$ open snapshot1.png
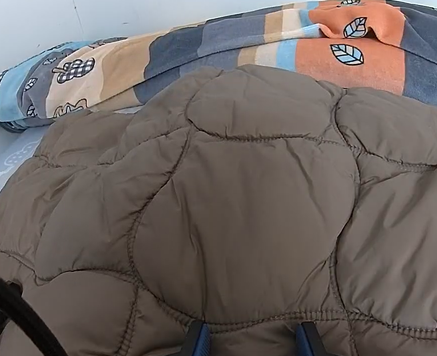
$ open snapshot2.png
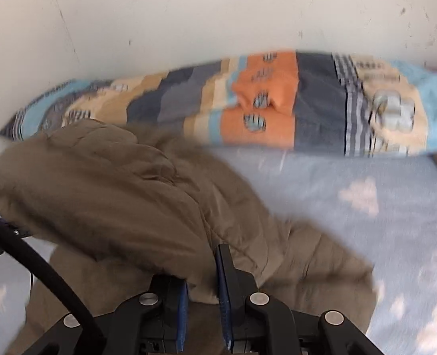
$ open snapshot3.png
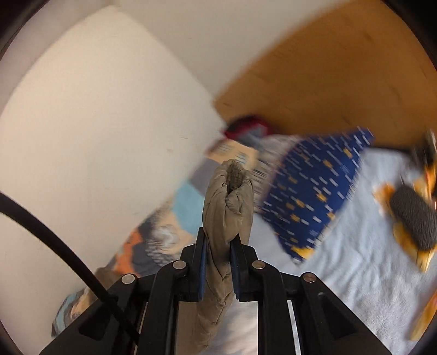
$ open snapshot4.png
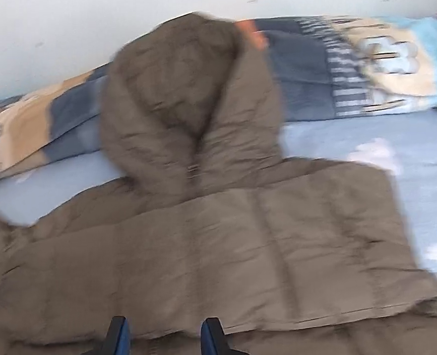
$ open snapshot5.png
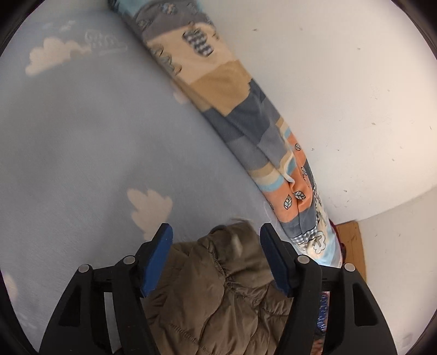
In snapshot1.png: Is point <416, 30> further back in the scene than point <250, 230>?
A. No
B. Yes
B
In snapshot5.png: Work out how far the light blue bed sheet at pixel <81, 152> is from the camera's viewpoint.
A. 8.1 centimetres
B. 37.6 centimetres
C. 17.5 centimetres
C
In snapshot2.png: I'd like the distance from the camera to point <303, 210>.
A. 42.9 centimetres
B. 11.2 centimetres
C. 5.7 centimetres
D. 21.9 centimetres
A
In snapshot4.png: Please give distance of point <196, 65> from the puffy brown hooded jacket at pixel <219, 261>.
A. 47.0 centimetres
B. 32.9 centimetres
B
